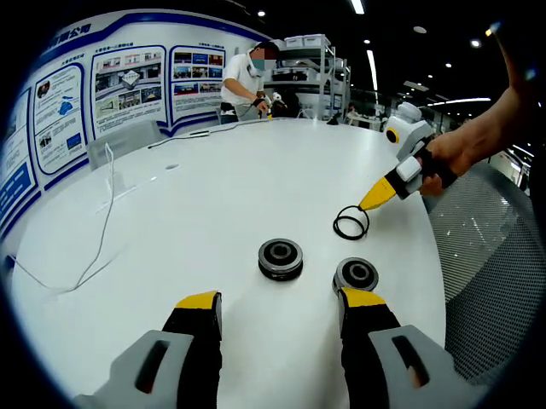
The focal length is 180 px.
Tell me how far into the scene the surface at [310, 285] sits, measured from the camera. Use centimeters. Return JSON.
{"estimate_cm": 15.6}

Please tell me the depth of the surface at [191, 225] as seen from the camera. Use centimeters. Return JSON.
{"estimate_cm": 22.6}

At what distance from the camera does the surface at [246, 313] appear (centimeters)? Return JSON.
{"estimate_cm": 13.2}

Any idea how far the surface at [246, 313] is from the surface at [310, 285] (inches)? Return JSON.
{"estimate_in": 2.5}

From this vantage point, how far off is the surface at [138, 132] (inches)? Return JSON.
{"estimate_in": 27.8}

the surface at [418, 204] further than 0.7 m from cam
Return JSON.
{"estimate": false}

